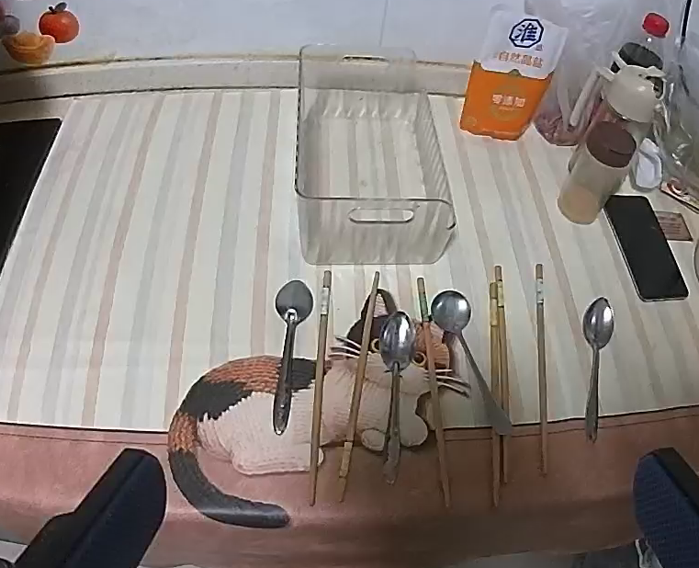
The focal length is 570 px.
**Question:** Would you say the spot at pixel (x=321, y=553) or the spot at pixel (x=40, y=95) is farther from the camera?
**Answer:** spot at pixel (x=40, y=95)

**Question:** In terms of depth, which comes first from the camera: the spot at pixel (x=355, y=101) or the spot at pixel (x=423, y=360)?
**Answer:** spot at pixel (x=423, y=360)

**Question:** What's the range from the camera to the spot at pixel (x=444, y=370) in metres? Just the number.
**Answer:** 0.52

**Question:** How far does the camera sit from the spot at pixel (x=654, y=277) in metres? Just the number.
**Answer:** 0.60

**Question:** Say how far the spot at pixel (x=444, y=370) is from the spot at pixel (x=321, y=553). Report lengths in metres. Just the number.
**Answer:** 0.21

**Question:** how far away is the spot at pixel (x=150, y=62) from the camera in this shot
Report lengths in metres. Just the number.
**Answer:** 0.70

